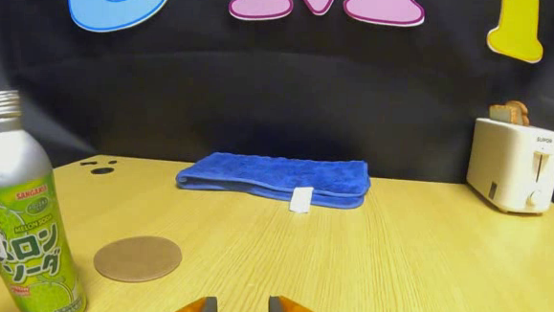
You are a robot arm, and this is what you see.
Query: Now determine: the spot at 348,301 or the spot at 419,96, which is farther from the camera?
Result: the spot at 419,96
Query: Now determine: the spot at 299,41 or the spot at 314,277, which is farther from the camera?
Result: the spot at 299,41
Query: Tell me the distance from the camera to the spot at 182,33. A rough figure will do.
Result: 59 centimeters
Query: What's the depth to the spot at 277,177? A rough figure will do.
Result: 62 centimeters
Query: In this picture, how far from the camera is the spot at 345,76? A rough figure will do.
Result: 61 centimeters
